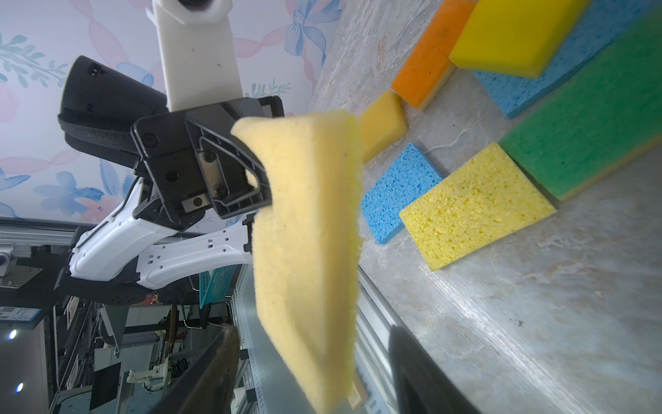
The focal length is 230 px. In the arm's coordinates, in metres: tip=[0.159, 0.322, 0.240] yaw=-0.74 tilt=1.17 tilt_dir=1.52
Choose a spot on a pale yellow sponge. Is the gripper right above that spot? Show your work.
Pale yellow sponge: at (382, 122)
Going straight down, the gripper lands at: (512, 310)
Error right in the image ≈ -0.094 m
Error up in the image ≈ 0.239 m
Image right, in the arm's axes = (cos(yaw), sin(yaw)) = (cos(-0.74), sin(-0.74)) = (0.738, -0.674)
Image up, in the arm's axes = (-sin(yaw), cos(yaw)) = (0.674, 0.738)
Move = error right * image right + error up * image up = -0.094 * (0.738, -0.674) + 0.239 * (0.674, 0.738) = (0.092, 0.240) m
Target = tip + move = (0.159, 0.322) + (0.092, 0.240) = (0.251, 0.562) m
Length of the move = sqrt(0.092^2 + 0.240^2) = 0.257 m
Lined up (within 0.02 m)? 0.257 >= 0.02, so no
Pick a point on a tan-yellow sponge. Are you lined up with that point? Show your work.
Tan-yellow sponge: at (486, 201)
Going straight down, the gripper lands at: (512, 310)
Error right in the image ≈ 0.007 m (measured in the arm's xy plane; from this camera angle, the point appears left of the landing spot)
Error up in the image ≈ 0.095 m
Image right, in the arm's axes = (cos(yaw), sin(yaw)) = (cos(-0.74), sin(-0.74)) = (0.738, -0.674)
Image up, in the arm's axes = (-sin(yaw), cos(yaw)) = (0.674, 0.738)
Move = error right * image right + error up * image up = 0.007 * (0.738, -0.674) + 0.095 * (0.674, 0.738) = (0.069, 0.065) m
Target = tip + move = (0.159, 0.322) + (0.069, 0.065) = (0.228, 0.387) m
Length of the move = sqrt(0.069^2 + 0.065^2) = 0.095 m
Lined up (within 0.02 m)? 0.095 >= 0.02, so no
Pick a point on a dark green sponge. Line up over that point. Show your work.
Dark green sponge: at (575, 124)
Going straight down, the gripper lands at: (512, 310)
Error right in the image ≈ 0.078 m
Error up in the image ≈ 0.134 m
Image right, in the arm's axes = (cos(yaw), sin(yaw)) = (cos(-0.74), sin(-0.74)) = (0.738, -0.674)
Image up, in the arm's axes = (-sin(yaw), cos(yaw)) = (0.674, 0.738)
Move = error right * image right + error up * image up = 0.078 * (0.738, -0.674) + 0.134 * (0.674, 0.738) = (0.148, 0.046) m
Target = tip + move = (0.159, 0.322) + (0.148, 0.046) = (0.307, 0.368) m
Length of the move = sqrt(0.148^2 + 0.046^2) = 0.155 m
Lined up before moving (within 0.02 m)? 0.155 >= 0.02, so no
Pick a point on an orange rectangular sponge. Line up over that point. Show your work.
Orange rectangular sponge: at (426, 71)
Going straight down, the gripper lands at: (512, 310)
Error right in the image ≈ -0.022 m
Error up in the image ≈ 0.271 m
Image right, in the arm's axes = (cos(yaw), sin(yaw)) = (cos(-0.74), sin(-0.74)) = (0.738, -0.674)
Image up, in the arm's axes = (-sin(yaw), cos(yaw)) = (0.674, 0.738)
Move = error right * image right + error up * image up = -0.022 * (0.738, -0.674) + 0.271 * (0.674, 0.738) = (0.166, 0.215) m
Target = tip + move = (0.159, 0.322) + (0.166, 0.215) = (0.325, 0.537) m
Length of the move = sqrt(0.166^2 + 0.215^2) = 0.272 m
Lined up before moving (within 0.02 m)? 0.272 >= 0.02, so no
